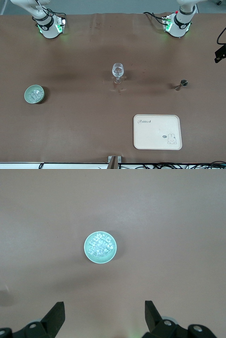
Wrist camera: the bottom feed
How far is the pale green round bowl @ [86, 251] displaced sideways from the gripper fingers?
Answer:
Left 99mm.
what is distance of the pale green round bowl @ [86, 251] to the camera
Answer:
576mm.
